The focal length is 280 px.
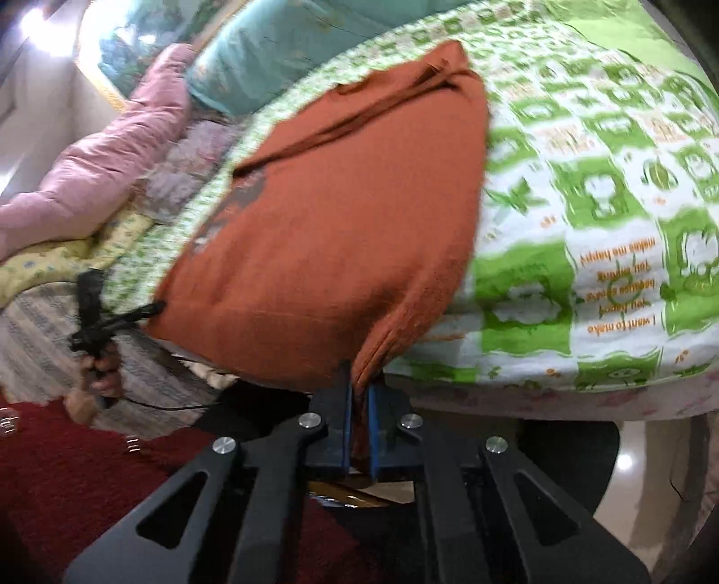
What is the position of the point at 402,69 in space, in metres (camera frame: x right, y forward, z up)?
(0.079, 0.355, 0.393)

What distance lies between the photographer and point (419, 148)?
0.17 meters

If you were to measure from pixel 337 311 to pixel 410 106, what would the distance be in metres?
0.24

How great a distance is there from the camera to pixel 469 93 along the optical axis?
0.17 meters

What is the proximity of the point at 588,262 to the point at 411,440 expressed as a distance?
0.08 metres

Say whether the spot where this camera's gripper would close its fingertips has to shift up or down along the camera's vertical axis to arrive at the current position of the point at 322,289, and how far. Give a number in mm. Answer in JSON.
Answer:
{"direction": "up", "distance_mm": 41}

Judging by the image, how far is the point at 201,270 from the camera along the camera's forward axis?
11.58 inches

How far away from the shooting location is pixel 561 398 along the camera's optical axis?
0.11 m

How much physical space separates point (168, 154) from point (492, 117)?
3.114ft

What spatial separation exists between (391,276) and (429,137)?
0.418ft

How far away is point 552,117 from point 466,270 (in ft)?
0.40

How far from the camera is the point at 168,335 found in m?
0.31

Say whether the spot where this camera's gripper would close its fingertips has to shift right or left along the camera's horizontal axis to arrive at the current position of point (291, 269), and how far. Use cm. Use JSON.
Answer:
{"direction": "left", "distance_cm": 4.4}

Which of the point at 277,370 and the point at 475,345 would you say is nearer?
the point at 475,345

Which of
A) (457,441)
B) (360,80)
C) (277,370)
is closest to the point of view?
(457,441)

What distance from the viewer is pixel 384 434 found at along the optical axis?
76 mm

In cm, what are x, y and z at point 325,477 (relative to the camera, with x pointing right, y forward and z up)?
(-0.9, 6.6, -5.1)

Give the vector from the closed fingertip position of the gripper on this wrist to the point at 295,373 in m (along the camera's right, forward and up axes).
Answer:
(-0.040, 0.041, -0.013)

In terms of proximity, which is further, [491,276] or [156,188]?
[156,188]

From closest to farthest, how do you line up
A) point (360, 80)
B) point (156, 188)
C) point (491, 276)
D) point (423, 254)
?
point (491, 276) → point (423, 254) → point (360, 80) → point (156, 188)

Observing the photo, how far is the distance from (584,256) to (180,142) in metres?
1.04

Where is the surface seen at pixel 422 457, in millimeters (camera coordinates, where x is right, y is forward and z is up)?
(18, 64, -43)

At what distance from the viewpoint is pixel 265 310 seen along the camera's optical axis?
17.7cm

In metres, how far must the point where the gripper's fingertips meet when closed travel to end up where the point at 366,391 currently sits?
0.03

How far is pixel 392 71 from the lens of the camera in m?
0.37

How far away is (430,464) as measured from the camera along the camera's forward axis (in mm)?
60

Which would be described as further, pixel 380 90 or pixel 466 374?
pixel 380 90
